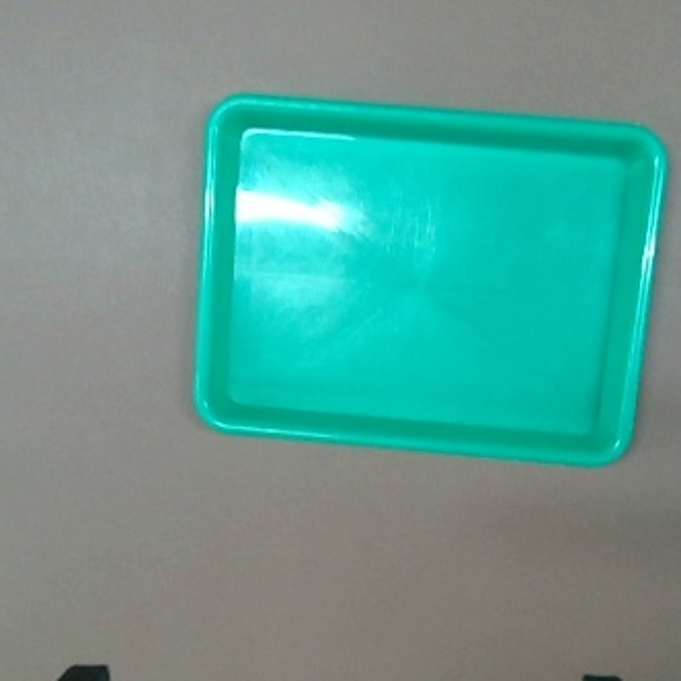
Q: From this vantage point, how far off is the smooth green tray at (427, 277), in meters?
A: About 0.617 meters
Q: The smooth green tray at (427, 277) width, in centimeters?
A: About 33.8 centimeters
